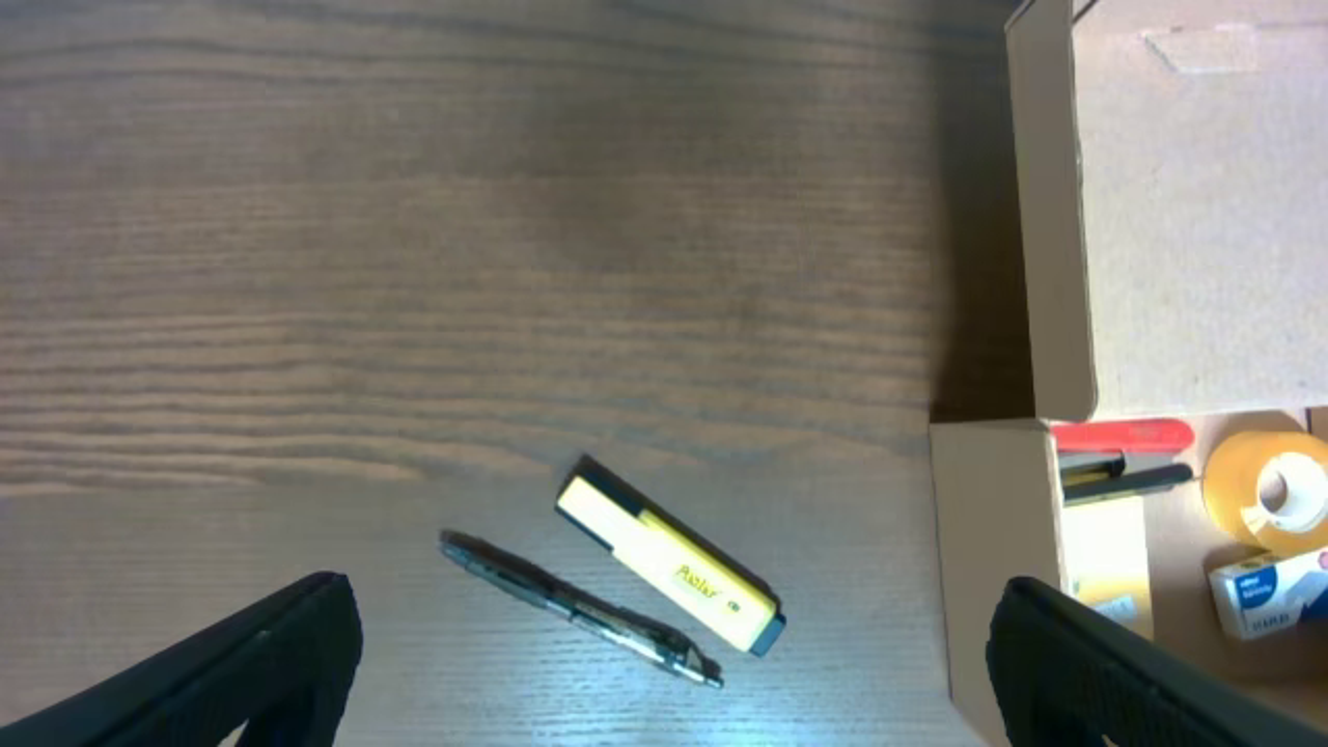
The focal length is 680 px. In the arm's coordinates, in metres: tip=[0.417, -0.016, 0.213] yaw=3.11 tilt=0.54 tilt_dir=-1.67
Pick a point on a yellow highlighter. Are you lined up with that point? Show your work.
Yellow highlighter: pixel (602, 505)
Spot straight below the gripper: (648, 488)
Offset right in the image ≈ -0.020 m
Offset up in the image ≈ -0.007 m
Image right, in the arm's axes = (cos(yaw), sin(yaw)) = (cos(3.11), sin(3.11)) = (-1.000, 0.032)
Image up, in the arm's axes = (-sin(yaw), cos(yaw)) = (-0.032, -1.000)
Move = offset right × image right + offset up × image up = -0.020 × (-1.000, 0.032) + (-0.007) × (-0.032, -1.000) = (0.020, 0.006) m
Goal = tip + move = (0.417, -0.016) + (0.020, 0.006) = (0.437, -0.010) m
Length of the move = √(0.020² + 0.006²) = 0.021 m
Lined up (within 0.02 m)? 0.021 ≥ 0.02, so no
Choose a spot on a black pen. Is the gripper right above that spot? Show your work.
Black pen: pixel (615, 623)
Spot straight below the gripper: (648, 488)
Offset right in the image ≈ -0.014 m
Offset up in the image ≈ -0.060 m
Image right, in the arm's axes = (cos(yaw), sin(yaw)) = (cos(3.11), sin(3.11)) = (-1.000, 0.032)
Image up, in the arm's axes = (-sin(yaw), cos(yaw)) = (-0.032, -1.000)
Move = offset right × image right + offset up × image up = -0.014 × (-1.000, 0.032) + (-0.060) × (-0.032, -1.000) = (0.016, 0.060) m
Goal = tip + move = (0.417, -0.016) + (0.016, 0.060) = (0.433, 0.044) m
Length of the move = √(0.016² + 0.060²) = 0.062 m
Lined up (within 0.02 m)? 0.062 ≥ 0.02, so no
